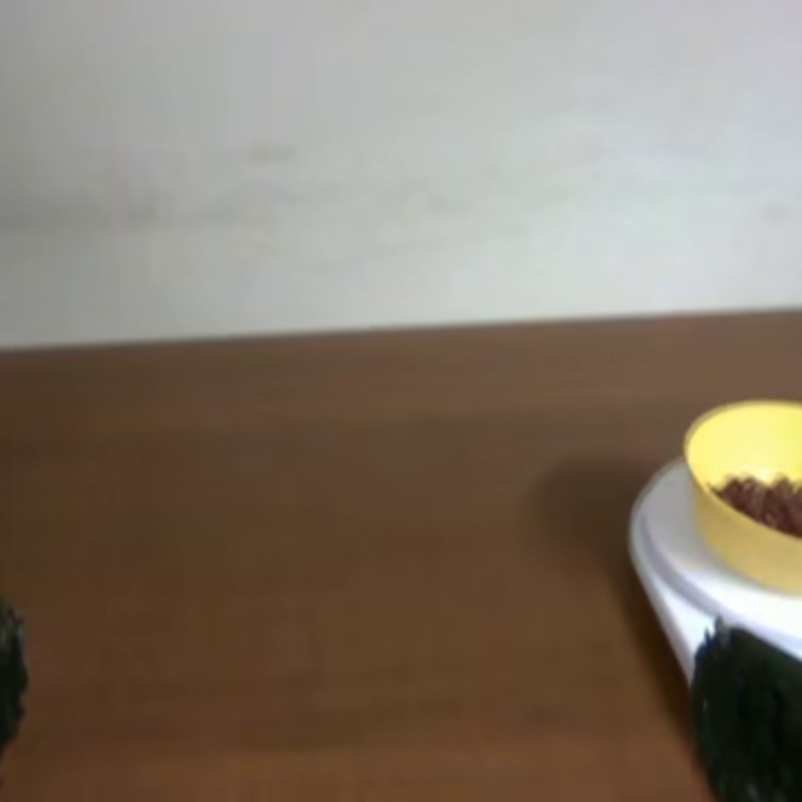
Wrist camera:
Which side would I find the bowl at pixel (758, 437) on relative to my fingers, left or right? Right
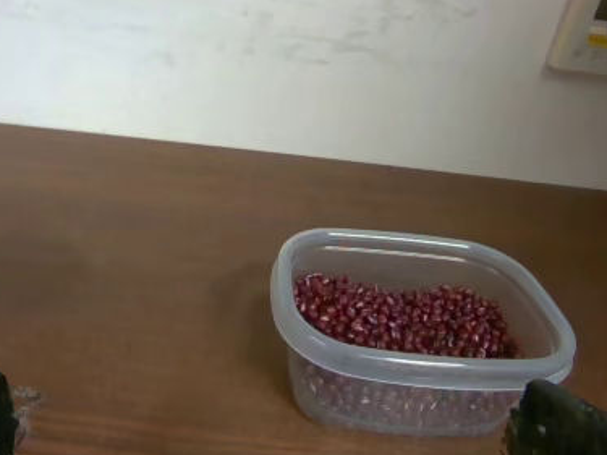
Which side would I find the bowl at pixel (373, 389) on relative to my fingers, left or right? Right
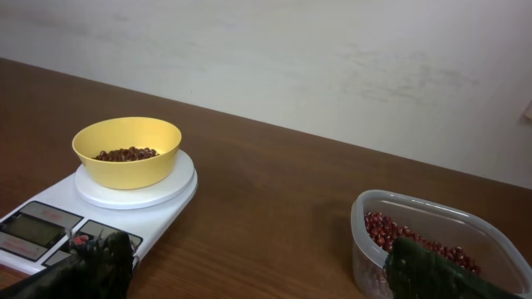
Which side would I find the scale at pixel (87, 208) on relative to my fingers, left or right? Left
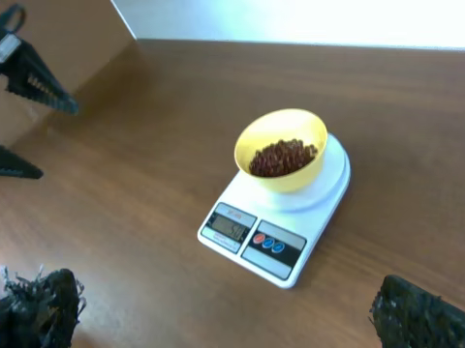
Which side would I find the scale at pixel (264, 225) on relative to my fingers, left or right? Right
